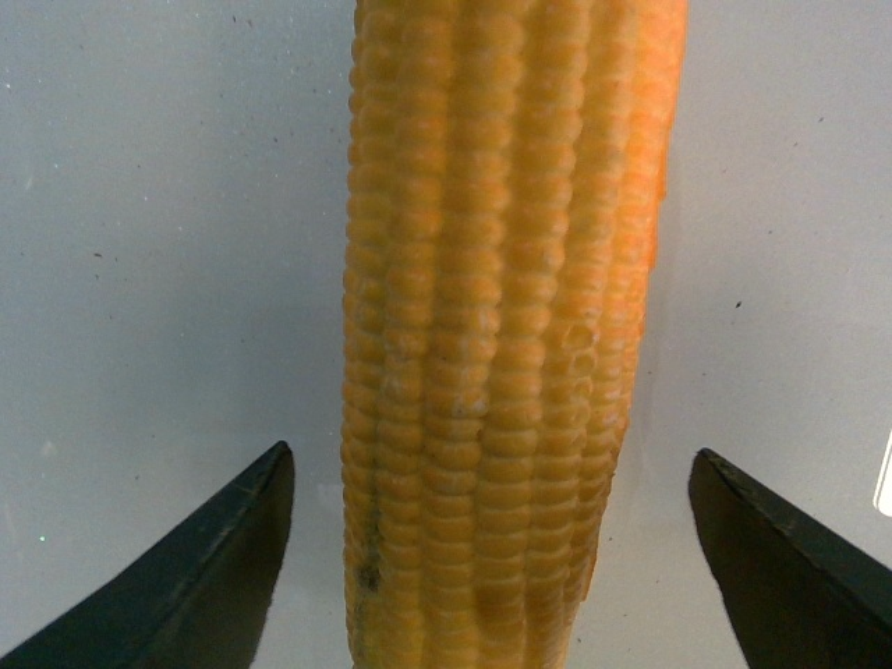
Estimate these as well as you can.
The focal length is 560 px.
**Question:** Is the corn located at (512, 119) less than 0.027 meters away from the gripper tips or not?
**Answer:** Nope.

